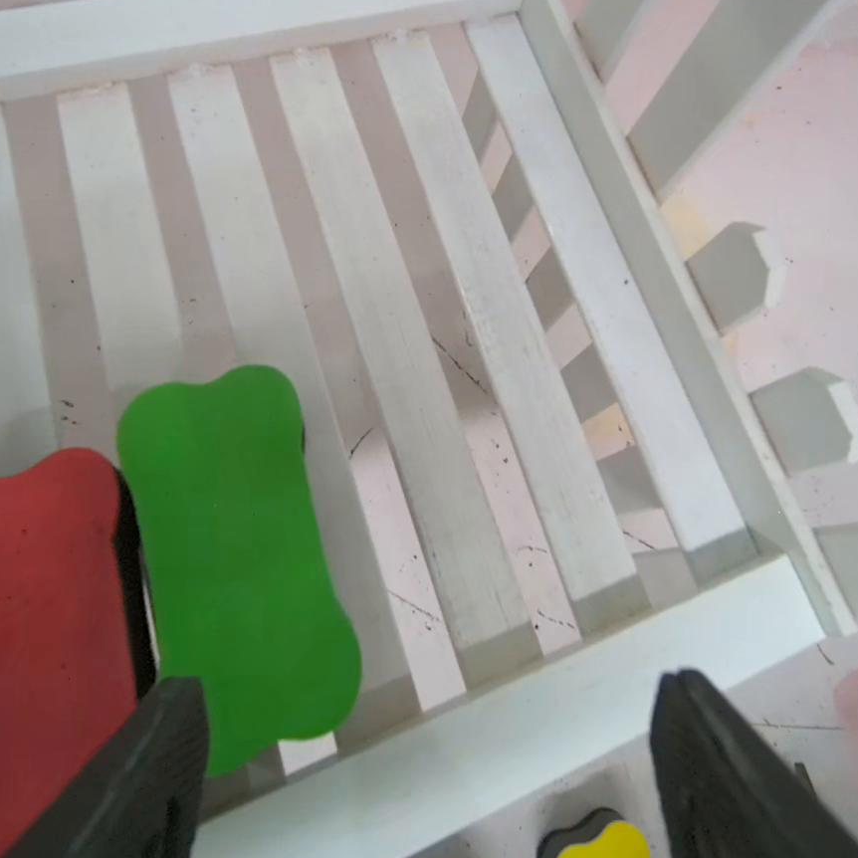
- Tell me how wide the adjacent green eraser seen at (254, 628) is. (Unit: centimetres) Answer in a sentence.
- From the image, the width of the adjacent green eraser seen at (254, 628) is estimated at 3.3 cm.
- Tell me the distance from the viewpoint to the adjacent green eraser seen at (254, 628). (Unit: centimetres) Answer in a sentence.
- From where the picture was taken, the adjacent green eraser seen at (254, 628) is about 13.1 cm away.
